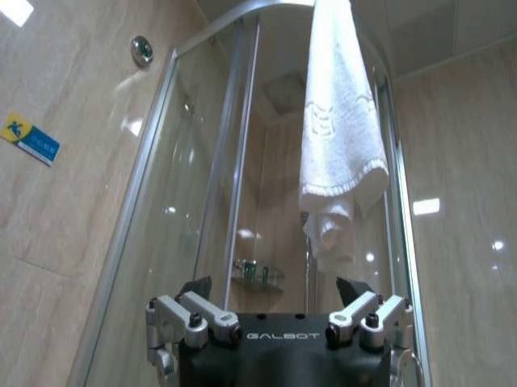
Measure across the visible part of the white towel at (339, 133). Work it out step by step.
True size ≈ 18.0 cm
Edge pixels: (303, 133), (380, 133)
Size in the image = 380 - 303 = 77 px
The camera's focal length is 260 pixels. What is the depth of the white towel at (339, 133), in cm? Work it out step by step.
Distance from the camera = focal length * true size / size in the image = 260 * 18.0 / 77 = 60.8 cm
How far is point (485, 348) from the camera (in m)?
0.945
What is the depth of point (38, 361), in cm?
65.9
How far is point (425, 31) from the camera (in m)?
1.321
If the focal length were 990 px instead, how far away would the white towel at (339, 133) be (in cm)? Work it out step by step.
Distance from the camera = focal length * true size / size in the image = 990 * 18.0 / 77 = 231.4 cm
